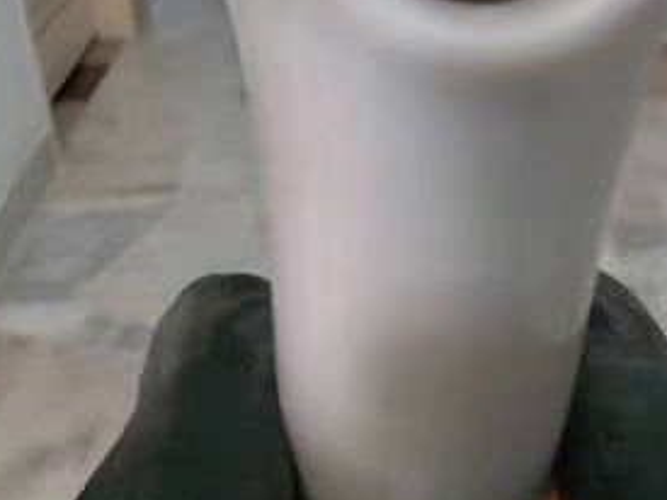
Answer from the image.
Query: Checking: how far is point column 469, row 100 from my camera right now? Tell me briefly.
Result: 3.1 inches, roughly.
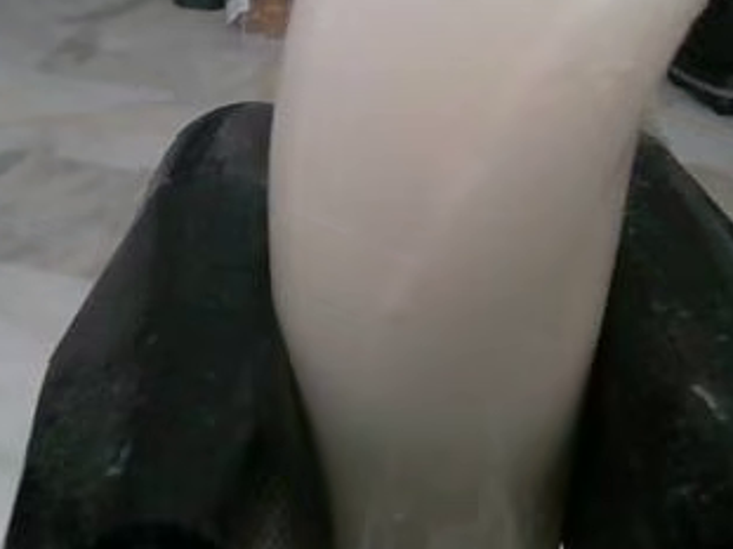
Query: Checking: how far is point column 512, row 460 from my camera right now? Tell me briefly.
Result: 2.5 inches, roughly.
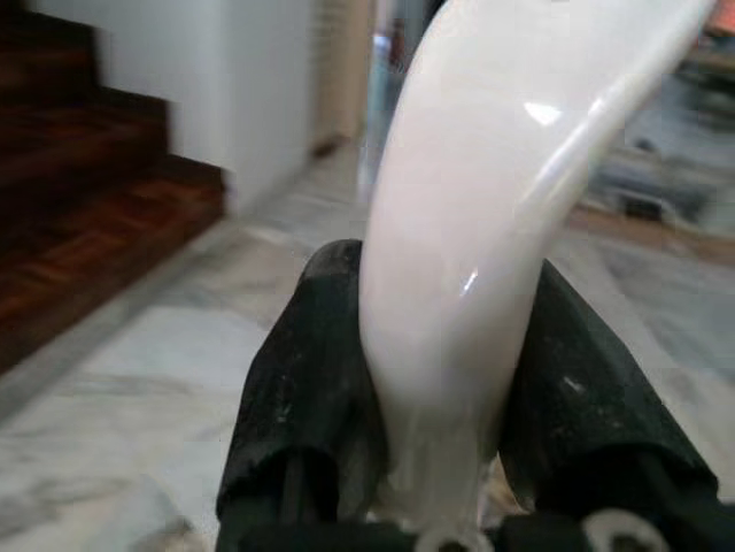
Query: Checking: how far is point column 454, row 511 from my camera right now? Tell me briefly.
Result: 2.8 inches, roughly.
